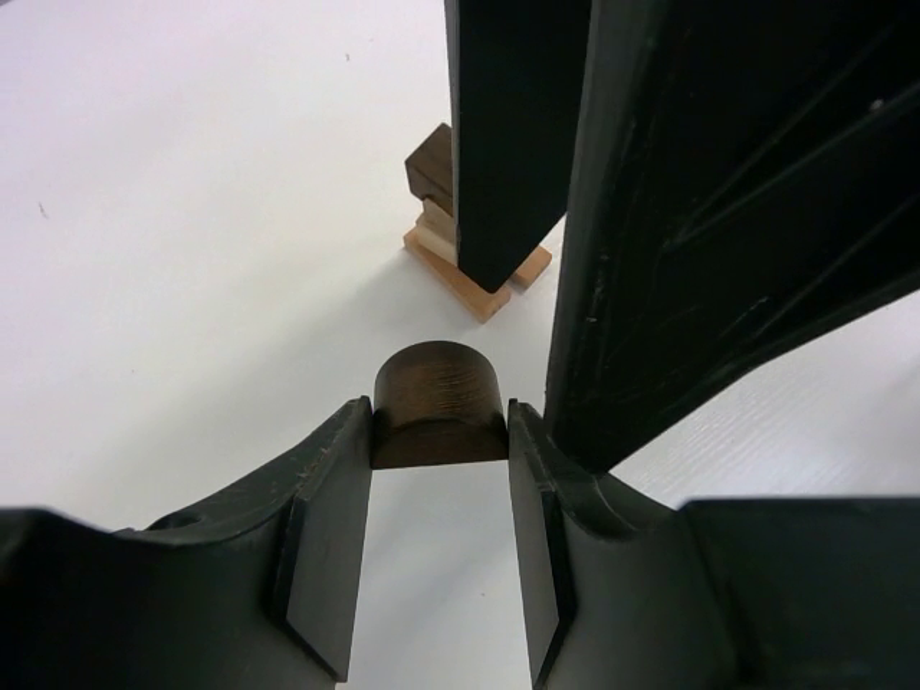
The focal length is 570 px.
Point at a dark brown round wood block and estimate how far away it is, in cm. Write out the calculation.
Location: (439, 416)
Edges: (375, 407), (500, 398)
Span in the image = sqrt((500 - 375)^2 + (407 - 398)^2) = 125 px
True span ≈ 3.1 cm
Distance from the camera = focal length * true span / span in the image = 570 * 3.1 / 125 = 14.1 cm
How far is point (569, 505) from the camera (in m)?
0.079
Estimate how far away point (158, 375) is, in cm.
34.6
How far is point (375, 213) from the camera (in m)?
0.375
